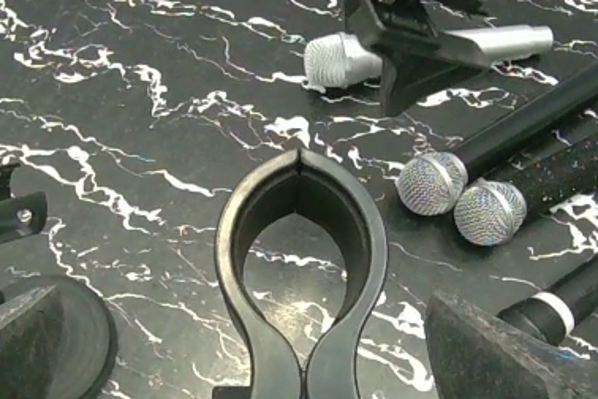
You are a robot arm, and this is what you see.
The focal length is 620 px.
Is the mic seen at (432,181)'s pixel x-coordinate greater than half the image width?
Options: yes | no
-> yes
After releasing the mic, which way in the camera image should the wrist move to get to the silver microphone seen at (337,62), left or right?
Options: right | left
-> left
